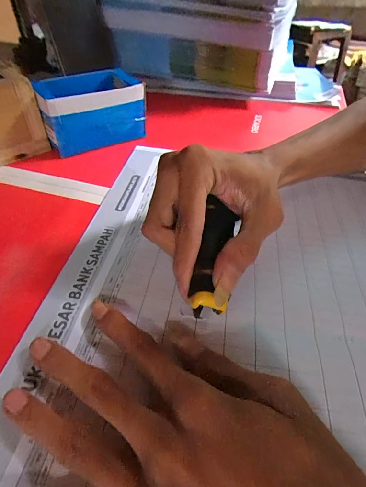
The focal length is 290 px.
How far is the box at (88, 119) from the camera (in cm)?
35.8
